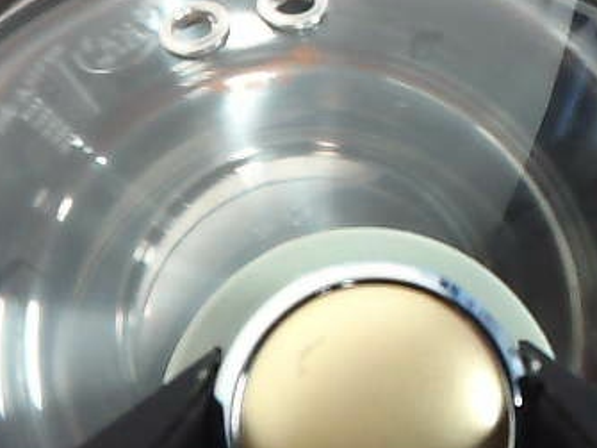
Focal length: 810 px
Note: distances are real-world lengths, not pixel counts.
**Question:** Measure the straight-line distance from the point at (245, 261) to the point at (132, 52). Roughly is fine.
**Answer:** ~0.05 meters

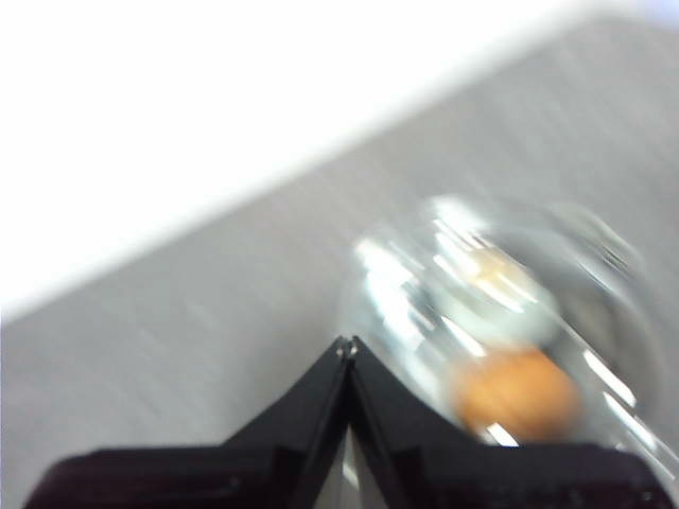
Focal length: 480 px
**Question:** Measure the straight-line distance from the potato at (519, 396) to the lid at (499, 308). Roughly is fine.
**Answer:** ~0.10 meters

